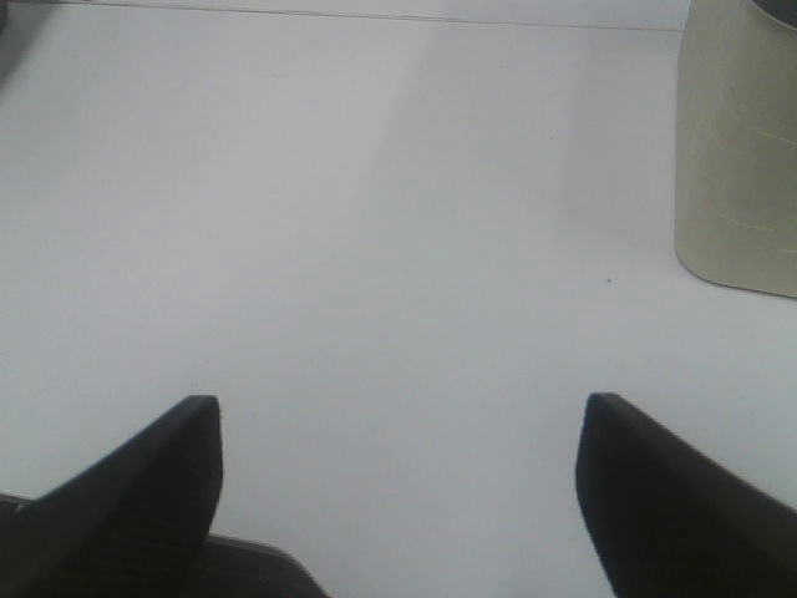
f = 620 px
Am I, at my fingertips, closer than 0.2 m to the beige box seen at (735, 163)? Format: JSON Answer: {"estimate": false}
